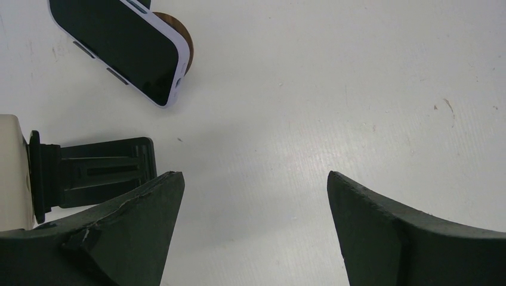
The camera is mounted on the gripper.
<question>What is the depth gap between the gripper fingertips and the phone at (x=116, y=30), along the approach direction only? Answer in a sentence.</question>
<answer>Counting only the direction the gripper points, the phone at (x=116, y=30) is ahead of the jaw tips by 13.1 centimetres.</answer>
<question>distance left right from fingers to the phone at (x=116, y=30)? Answer in a sentence.</question>
<answer>The arm's lateral step to align the jaws with the phone at (x=116, y=30) is 11.7 centimetres to the left.</answer>
